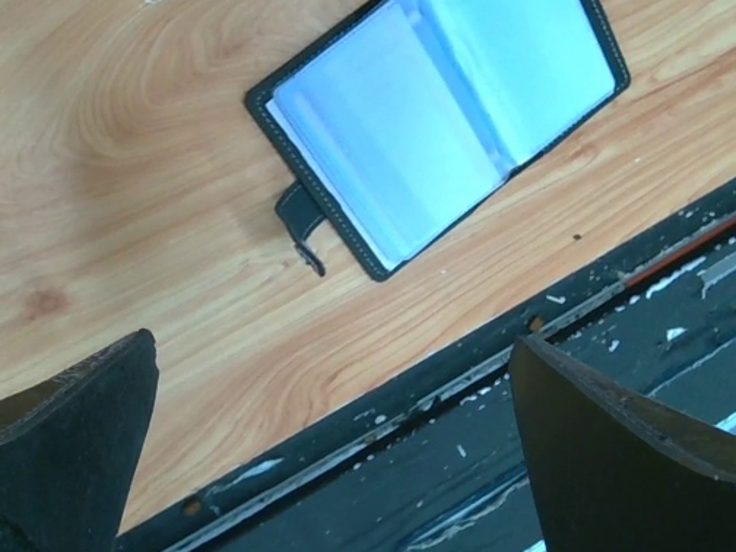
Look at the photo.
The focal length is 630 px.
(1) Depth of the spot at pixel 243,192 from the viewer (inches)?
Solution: 10.4 in
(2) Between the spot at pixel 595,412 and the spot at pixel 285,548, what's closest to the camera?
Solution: The spot at pixel 595,412
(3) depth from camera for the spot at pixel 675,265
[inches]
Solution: 14.4 in
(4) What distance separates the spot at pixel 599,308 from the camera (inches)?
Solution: 14.1 in
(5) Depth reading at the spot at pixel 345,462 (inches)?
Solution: 12.9 in
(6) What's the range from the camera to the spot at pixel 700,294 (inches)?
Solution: 14.7 in
